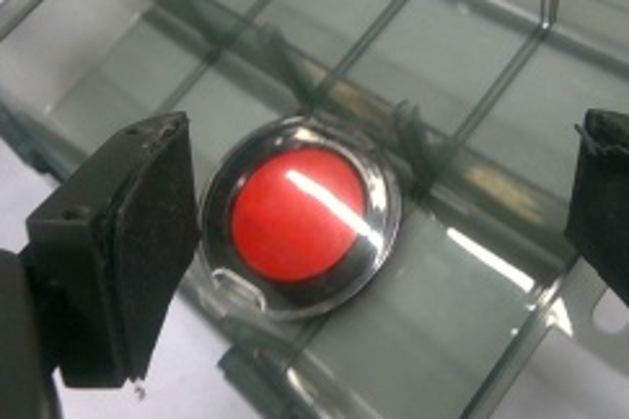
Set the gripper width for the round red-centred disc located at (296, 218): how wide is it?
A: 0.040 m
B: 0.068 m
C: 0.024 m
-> A
